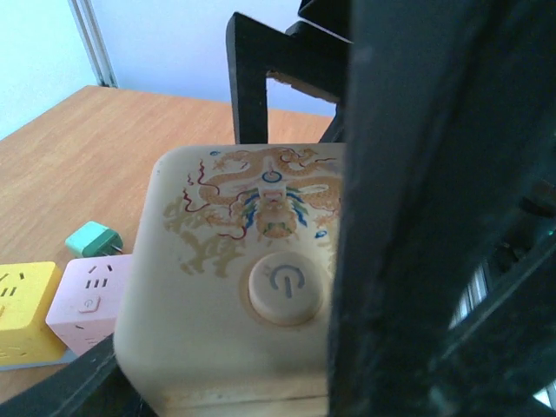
1. I'd like the distance from the camera to the spot at pixel (29,292).
0.257 meters
2. I'd like the distance from the camera to the spot at pixel (241,125).
0.117 meters
3. I'd like the distance from the camera to the spot at pixel (490,276).
0.360 meters
4. I'd like the distance from the camera to the spot at pixel (318,39).
0.117 meters
5. I'd like the distance from the camera to the spot at pixel (301,240).
0.064 meters
6. I'd like the distance from the camera to the spot at pixel (102,144).
0.562 meters
7. From where this photo was taken, how far away is the spot at pixel (28,63)?
0.600 meters
